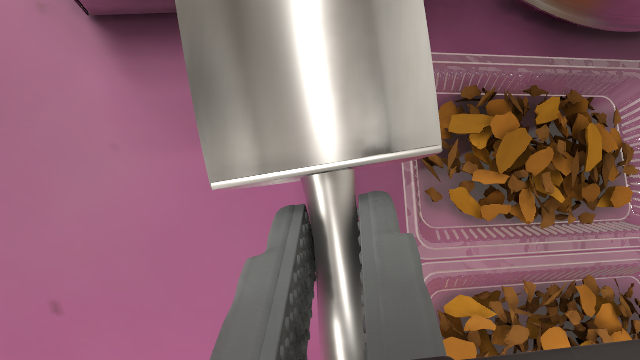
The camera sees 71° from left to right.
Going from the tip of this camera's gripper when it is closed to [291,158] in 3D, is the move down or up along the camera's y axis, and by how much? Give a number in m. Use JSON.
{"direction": "up", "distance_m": 0.023}

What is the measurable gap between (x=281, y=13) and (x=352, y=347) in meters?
0.119

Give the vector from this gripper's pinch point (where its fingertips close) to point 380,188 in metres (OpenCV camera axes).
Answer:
(0.036, -0.009, 0.157)

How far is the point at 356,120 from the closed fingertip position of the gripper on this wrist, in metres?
0.038

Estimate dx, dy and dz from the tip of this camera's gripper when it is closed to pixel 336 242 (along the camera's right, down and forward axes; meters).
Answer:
(-0.001, 0.004, -0.013)

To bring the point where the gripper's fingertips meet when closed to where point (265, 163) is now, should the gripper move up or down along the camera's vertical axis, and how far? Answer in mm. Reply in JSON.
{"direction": "up", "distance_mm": 21}

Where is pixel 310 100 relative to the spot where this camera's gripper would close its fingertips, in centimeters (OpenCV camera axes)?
(-0.9, -4.4, 1.5)

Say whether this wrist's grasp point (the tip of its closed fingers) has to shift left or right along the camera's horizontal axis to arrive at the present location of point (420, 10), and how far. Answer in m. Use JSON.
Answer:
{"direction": "right", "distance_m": 0.025}

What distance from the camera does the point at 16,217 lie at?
26.2cm

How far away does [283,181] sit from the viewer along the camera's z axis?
0.152 m

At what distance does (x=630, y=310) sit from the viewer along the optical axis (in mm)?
311

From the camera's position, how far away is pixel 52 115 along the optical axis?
0.275m

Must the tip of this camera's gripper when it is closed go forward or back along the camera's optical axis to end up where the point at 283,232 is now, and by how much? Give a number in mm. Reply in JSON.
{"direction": "back", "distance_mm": 20}

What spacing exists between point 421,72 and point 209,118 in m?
0.069

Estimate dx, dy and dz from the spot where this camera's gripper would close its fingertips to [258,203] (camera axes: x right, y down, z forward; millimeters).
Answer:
(-46, 0, 139)

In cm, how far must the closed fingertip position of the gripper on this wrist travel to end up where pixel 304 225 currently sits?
1.8

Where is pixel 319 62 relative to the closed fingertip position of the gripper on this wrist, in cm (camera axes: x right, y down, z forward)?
(-0.6, -5.9, 1.6)

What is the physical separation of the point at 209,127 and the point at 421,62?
70 mm

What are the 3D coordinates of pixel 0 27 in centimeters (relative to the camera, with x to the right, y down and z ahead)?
(-19.6, -9.4, 27.7)

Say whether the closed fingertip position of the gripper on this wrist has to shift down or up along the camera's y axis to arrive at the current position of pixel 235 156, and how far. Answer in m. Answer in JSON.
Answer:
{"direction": "up", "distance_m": 0.023}
